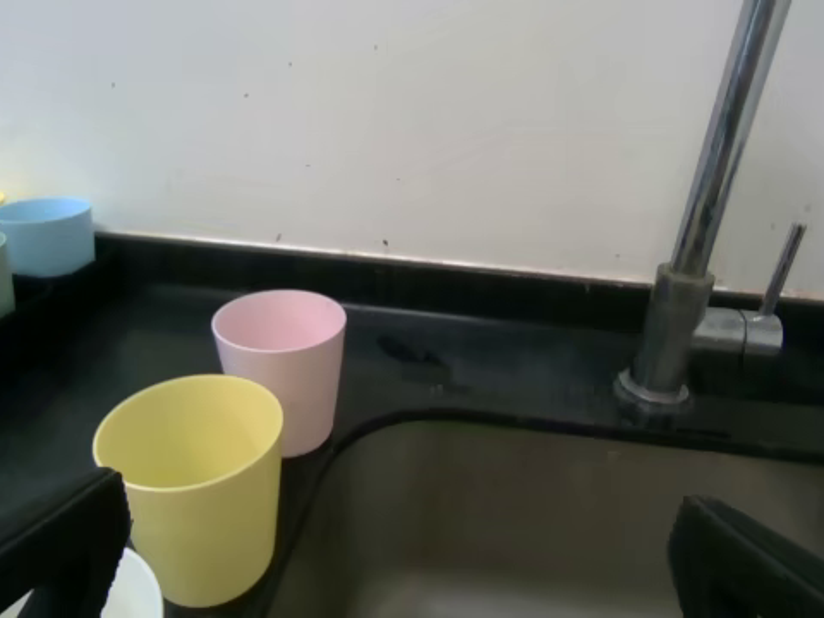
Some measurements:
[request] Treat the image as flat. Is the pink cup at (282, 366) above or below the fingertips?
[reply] Above
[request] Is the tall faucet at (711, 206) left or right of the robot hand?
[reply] right
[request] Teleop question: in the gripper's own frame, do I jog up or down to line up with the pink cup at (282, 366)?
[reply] down
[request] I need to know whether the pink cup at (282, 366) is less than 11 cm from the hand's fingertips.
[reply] No
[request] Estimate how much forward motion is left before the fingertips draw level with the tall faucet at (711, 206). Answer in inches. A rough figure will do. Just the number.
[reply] 11
